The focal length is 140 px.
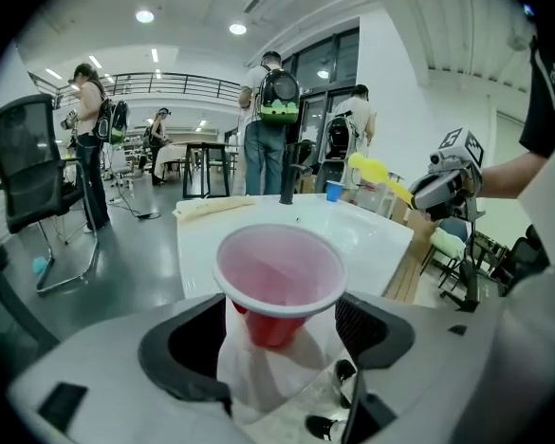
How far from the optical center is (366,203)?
1624mm

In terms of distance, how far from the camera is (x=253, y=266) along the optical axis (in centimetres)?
9.4

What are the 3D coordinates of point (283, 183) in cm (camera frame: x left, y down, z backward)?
(-1.7, -11.8, -43.1)

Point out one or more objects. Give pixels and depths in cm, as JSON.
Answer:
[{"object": "red plastic cup", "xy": [279, 276], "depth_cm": 9.9}]

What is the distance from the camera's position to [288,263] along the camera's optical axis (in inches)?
3.85

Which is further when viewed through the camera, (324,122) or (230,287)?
(324,122)

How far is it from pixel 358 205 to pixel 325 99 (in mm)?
3066

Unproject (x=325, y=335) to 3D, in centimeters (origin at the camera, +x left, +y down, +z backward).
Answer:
(-4.8, 11.5, -11.7)

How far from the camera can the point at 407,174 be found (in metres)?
1.690

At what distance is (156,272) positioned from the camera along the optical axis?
28.84 inches

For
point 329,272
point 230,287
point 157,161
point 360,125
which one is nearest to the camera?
point 230,287

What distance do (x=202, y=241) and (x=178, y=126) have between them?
5709mm

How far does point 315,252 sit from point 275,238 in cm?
2.8

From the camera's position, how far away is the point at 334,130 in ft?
5.025

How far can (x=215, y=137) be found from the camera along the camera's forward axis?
4314mm

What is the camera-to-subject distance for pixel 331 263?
80mm

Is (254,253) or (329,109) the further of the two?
(329,109)

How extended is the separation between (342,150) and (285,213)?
157.5cm
